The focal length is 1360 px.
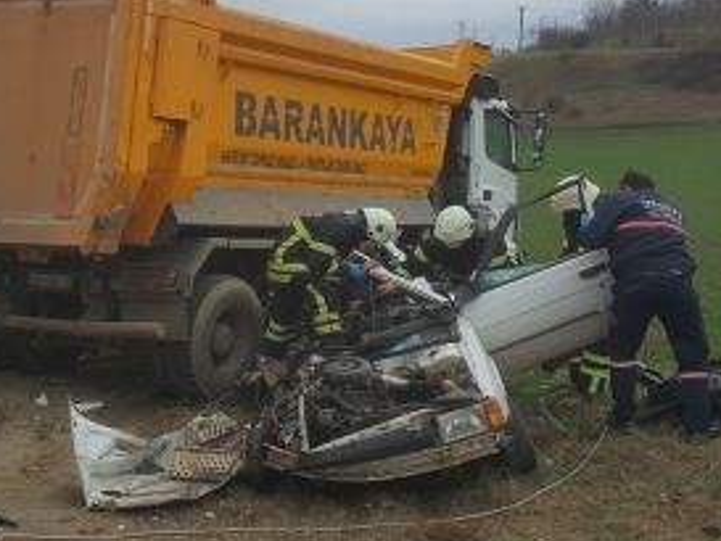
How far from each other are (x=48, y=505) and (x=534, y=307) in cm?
318

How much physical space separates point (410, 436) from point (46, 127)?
11.9 ft

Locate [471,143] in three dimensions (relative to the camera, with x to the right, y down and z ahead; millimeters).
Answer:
(968, -1122, 12217)

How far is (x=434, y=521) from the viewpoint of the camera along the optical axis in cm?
627

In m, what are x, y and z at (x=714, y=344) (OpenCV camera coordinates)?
(3.39, 0.71, 13.74)

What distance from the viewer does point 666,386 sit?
8.29m

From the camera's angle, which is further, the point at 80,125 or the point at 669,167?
the point at 669,167

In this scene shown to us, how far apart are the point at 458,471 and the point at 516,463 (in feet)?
1.10

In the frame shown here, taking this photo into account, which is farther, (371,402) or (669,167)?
(669,167)

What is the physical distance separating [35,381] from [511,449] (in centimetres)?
433

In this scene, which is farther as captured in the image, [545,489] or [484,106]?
[484,106]

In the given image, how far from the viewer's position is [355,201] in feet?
35.1

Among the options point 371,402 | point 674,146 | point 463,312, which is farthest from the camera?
point 674,146

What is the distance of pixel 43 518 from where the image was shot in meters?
6.20

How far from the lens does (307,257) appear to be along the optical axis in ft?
27.2

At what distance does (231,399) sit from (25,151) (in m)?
2.13

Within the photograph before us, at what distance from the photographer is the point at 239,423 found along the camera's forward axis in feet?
25.5

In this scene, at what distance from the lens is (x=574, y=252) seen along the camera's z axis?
9180 millimetres

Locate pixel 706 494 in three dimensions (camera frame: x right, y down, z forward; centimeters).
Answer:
(163, 107, 679)

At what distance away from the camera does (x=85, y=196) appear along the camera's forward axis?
8300 millimetres

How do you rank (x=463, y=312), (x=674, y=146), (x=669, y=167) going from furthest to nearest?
(x=674, y=146), (x=669, y=167), (x=463, y=312)

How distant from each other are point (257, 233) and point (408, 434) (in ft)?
11.6

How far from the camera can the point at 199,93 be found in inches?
341
